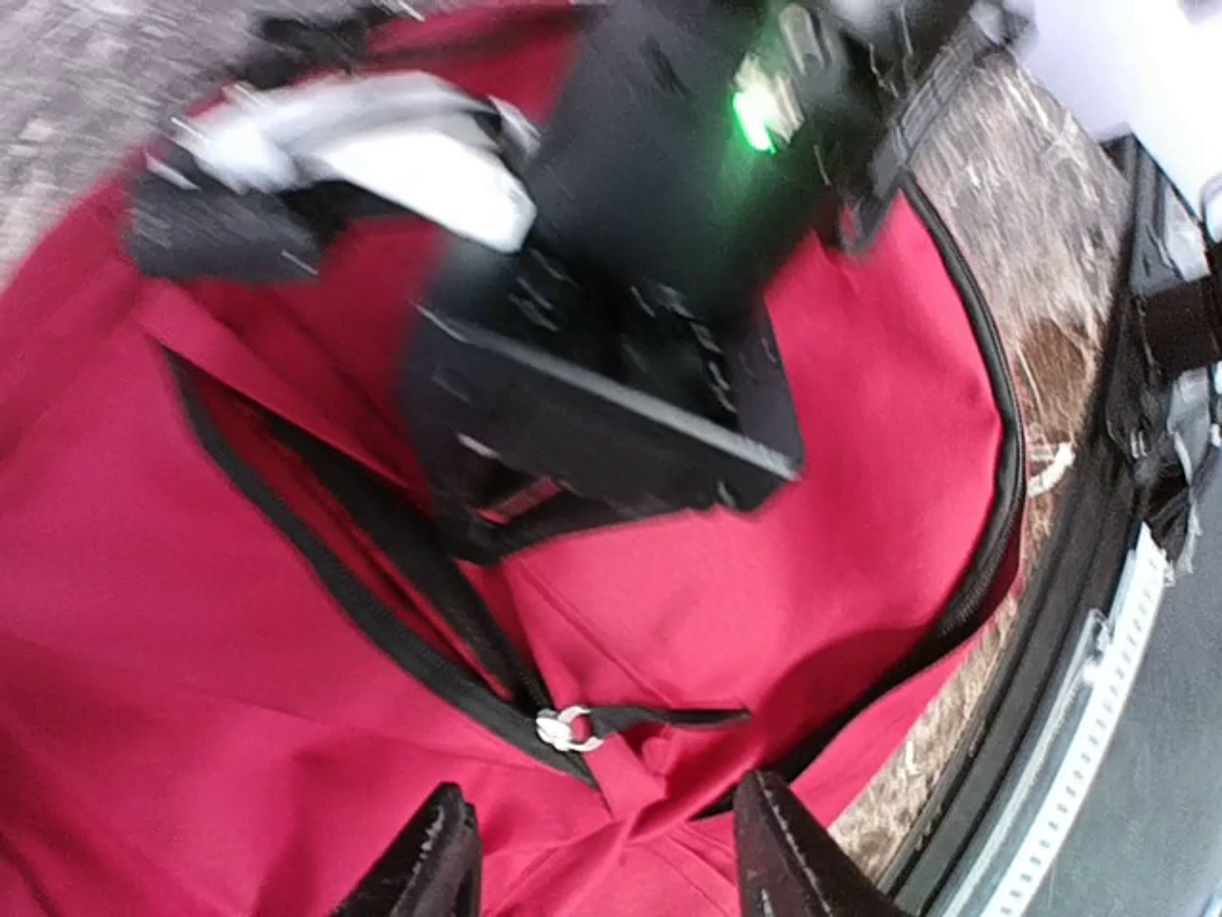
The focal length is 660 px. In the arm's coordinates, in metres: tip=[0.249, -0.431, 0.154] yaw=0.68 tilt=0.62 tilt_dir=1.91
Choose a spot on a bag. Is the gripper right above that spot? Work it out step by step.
Bag: at (252, 663)
Where the gripper would land: (536, 702)
Offset right in the picture ≈ -0.085 m
Offset up in the picture ≈ 0.007 m
Picture right, in the arm's axes = (cos(yaw), sin(yaw)) = (cos(0.68), sin(0.68)) = (0.778, 0.629)
Picture up, in the arm's axes = (-sin(yaw), cos(yaw)) = (-0.629, 0.778)
Move = offset right * picture right + offset up * picture up = -0.085 * (0.778, 0.629) + 0.007 * (-0.629, 0.778) = (-0.071, -0.048) m
Goal = tip + move = (0.249, -0.431) + (-0.071, -0.048) = (0.178, -0.479) m
Distance to move = sqrt((-0.071)^2 + (-0.048)^2) = 0.086 m
Lined up (within 0.02 m)? 0.086 >= 0.02, so no
